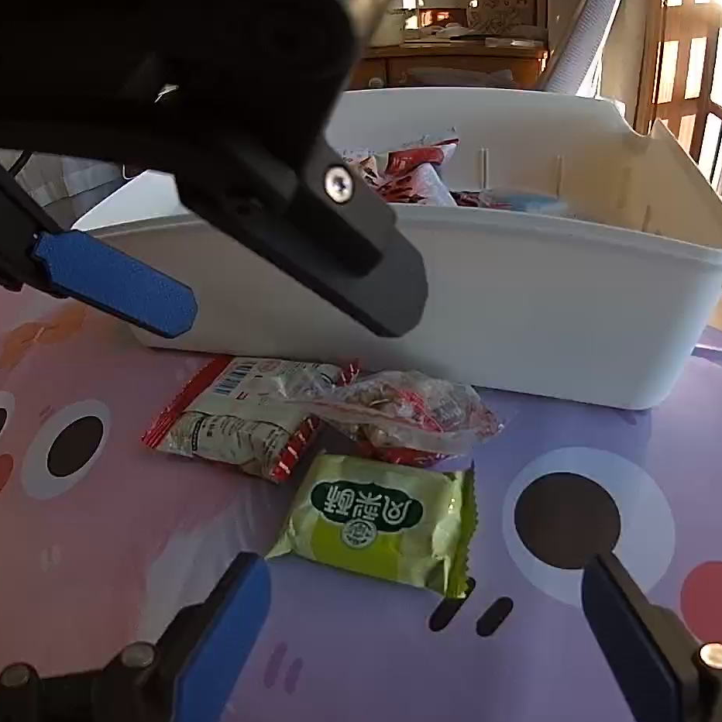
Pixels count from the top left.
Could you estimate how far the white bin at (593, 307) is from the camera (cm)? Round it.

15

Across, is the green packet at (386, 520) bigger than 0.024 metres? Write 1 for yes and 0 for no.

1

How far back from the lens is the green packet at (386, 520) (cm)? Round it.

15

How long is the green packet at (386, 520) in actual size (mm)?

61

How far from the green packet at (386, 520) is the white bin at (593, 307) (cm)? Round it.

10

